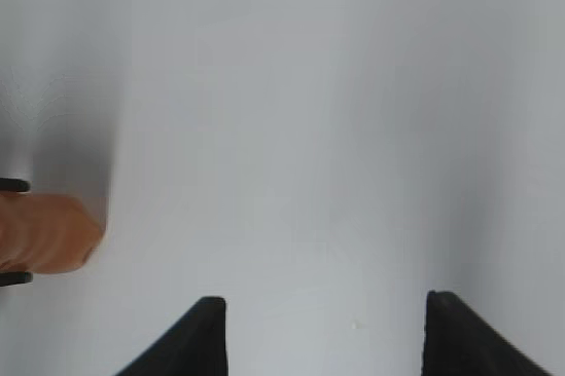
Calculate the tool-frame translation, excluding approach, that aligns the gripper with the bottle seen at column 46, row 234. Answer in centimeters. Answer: The gripper should go 19.0 centimeters to the left and 7.7 centimeters down.
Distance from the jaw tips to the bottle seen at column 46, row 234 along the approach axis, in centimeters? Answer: About 22.4 centimeters, forward only.
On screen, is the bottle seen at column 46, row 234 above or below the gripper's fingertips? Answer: The bottle seen at column 46, row 234 appears above the gripper's fingertips in the picture.
